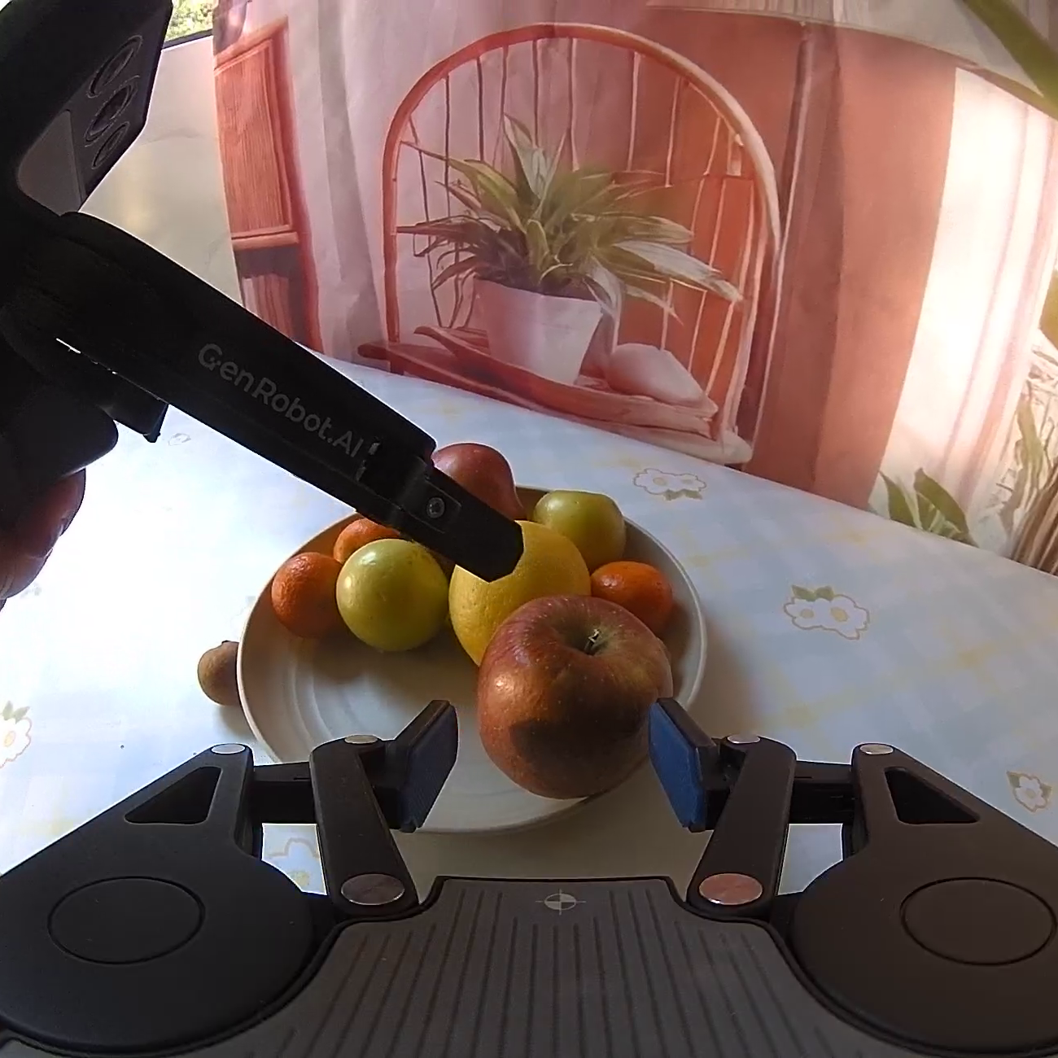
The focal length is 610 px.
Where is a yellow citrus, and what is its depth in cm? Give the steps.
Location: (551, 567)
Edges: (452, 622), (575, 544)
Span in pixels = sqrt((575 - 452)^2 + (622 - 544)^2) = 146 px
Actual span: about 5.6 cm
Depth = focal length * actual span / span in pixels = 610 * 5.6 / 146 = 23.4 cm
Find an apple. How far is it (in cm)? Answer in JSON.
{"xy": [574, 670], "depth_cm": 16.6}
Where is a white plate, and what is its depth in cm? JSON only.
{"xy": [307, 692], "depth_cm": 24.0}
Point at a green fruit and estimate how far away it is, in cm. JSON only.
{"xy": [393, 592], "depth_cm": 23.2}
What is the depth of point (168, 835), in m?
0.059
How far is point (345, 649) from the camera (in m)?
0.260
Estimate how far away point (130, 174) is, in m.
0.654
